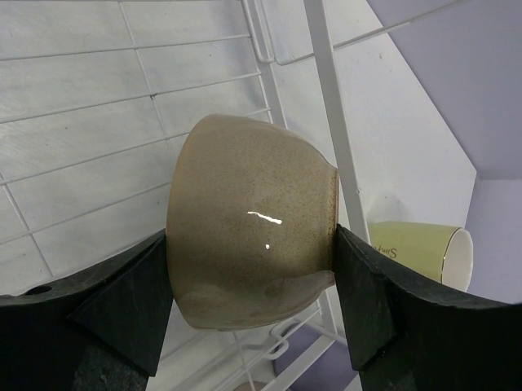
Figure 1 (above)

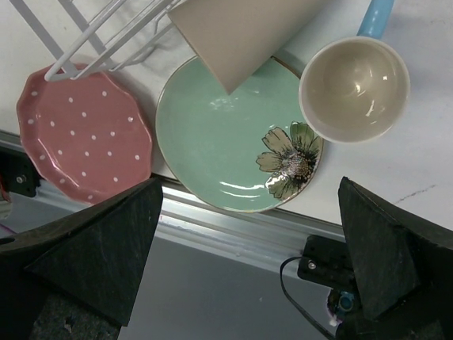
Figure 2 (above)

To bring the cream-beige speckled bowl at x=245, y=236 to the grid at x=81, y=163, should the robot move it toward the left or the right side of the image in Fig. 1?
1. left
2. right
1.
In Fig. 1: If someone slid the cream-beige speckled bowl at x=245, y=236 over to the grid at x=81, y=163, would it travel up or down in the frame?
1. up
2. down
1.
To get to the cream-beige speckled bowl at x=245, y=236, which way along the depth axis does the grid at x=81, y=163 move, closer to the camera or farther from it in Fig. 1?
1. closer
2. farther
1.
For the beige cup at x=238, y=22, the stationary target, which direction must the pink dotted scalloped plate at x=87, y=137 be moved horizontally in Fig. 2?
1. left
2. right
2.
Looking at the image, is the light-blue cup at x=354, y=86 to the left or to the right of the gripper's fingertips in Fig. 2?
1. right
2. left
1.
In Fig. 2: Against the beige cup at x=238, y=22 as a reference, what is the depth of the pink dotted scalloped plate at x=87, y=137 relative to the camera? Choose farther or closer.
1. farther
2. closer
1.
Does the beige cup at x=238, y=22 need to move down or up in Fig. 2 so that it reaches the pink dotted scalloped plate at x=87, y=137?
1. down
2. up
1.
